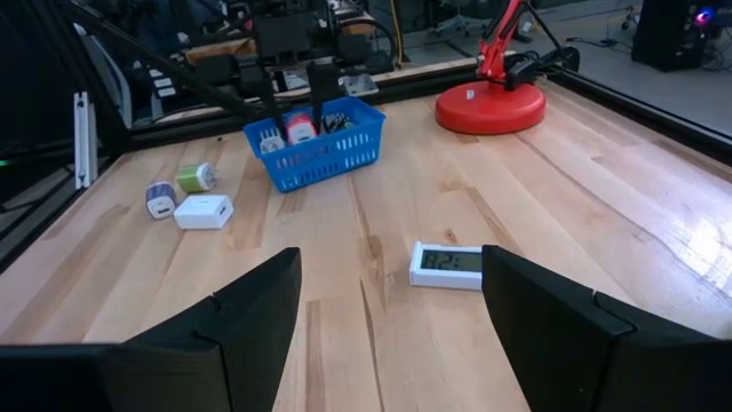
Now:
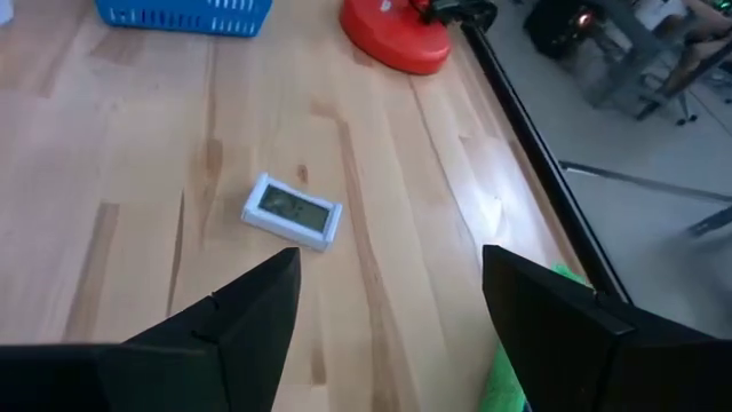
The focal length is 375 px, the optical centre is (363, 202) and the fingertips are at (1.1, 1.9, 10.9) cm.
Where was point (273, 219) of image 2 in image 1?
[437, 273]
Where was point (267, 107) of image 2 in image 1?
[403, 200]
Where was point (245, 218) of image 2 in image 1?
[413, 281]
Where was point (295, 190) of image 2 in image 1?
[447, 247]
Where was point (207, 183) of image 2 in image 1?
[376, 267]
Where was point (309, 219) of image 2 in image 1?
[467, 264]
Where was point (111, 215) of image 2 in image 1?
[315, 308]
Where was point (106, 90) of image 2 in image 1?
[292, 231]
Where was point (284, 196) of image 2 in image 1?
[440, 254]
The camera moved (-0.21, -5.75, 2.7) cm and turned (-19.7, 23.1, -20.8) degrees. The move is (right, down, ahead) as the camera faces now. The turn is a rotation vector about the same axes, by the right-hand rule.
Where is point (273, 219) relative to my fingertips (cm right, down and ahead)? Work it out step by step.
Same point in image 1: (437, 273)
Lens distortion: small
With the camera's turn undone = (437, 273) rotated by (19.7, -23.1, 20.8) degrees = (279, 138)
Shift in y = 138 - 219 = -81 px
Pixels from centre = 138 - 202 = -64 px
Depth = (focal length * move down - pixels from centre * move ahead) / shift = (375 * (-5.75) - (-64) * 2.7) / (-81) = (-2156.25 - (-172.8)) / (-81) = -1983.45 / (-81) = 24.5 cm
Right of the camera = (x - centre x) * depth / focal length = (273 - 363) * 24.5 / 375 = -5.9 cm
Down from the camera = (y - centre y) * depth / focal length = (219 - 202) * 24.5 / 375 = 1.1 cm
From the fingertips = (right, down, depth) - fingertips = (-5.9, 1.1, 24.5) - (1.1, 1.9, 10.9) = (-7.0, -0.8, 13.6) cm
Between the fingers? no
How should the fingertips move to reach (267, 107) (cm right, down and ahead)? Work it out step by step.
Same point in image 1: (403, 200)
Lens distortion: small
With the camera's turn undone = (403, 200) rotated by (19.7, -23.1, 20.8) degrees = (271, 51)
Shift in y = 51 - 107 = -56 px
Pixels from centre = 51 - 202 = -151 px
Depth = (focal length * move down - pixels from centre * move ahead) / shift = (375 * (-5.75) - (-151) * 2.7) / (-56) = (-2156.25 - (-407.7)) / (-56) = -1748.55 / (-56) = 31.2 cm
Right of the camera = (x - centre x) * depth / focal length = (267 - 363) * 31.2 / 375 = -8.0 cm
Down from the camera = (y - centre y) * depth / focal length = (107 - 202) * 31.2 / 375 = -7.9 cm
From the fingertips = (right, down, depth) - fingertips = (-8.0, -7.9, 31.2) - (1.1, 1.9, 10.9) = (-9.1, -9.8, 20.3) cm
Between the fingers? no
